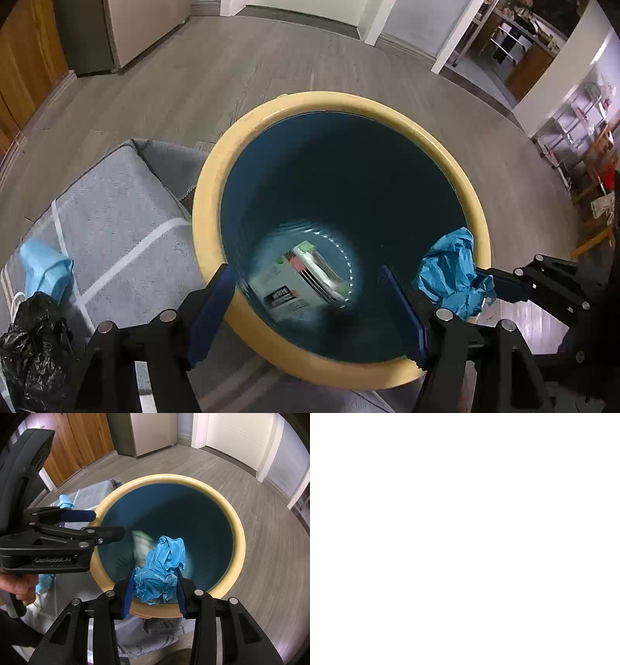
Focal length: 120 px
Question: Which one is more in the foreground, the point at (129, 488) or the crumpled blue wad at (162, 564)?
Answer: The crumpled blue wad at (162, 564) is in front.

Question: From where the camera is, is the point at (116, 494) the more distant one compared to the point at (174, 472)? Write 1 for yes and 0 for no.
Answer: 0

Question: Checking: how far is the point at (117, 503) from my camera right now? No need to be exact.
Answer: Roughly 221 mm.

